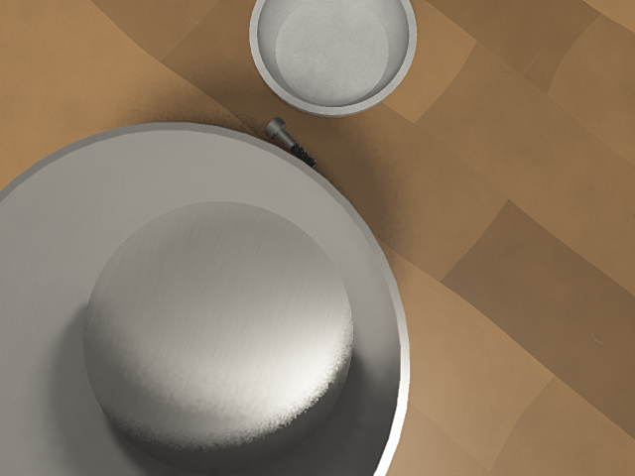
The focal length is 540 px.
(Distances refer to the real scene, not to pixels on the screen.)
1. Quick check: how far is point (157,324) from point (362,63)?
about 6.8 in
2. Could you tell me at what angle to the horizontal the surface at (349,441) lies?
about 84°
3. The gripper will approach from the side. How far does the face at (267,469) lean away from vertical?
about 12°
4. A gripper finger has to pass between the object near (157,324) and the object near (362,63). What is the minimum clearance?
about 1.7 in
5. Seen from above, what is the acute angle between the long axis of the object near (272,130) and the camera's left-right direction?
about 45°
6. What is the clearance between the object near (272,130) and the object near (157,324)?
about 1.0 in
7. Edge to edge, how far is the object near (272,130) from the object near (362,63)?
about 0.3 in
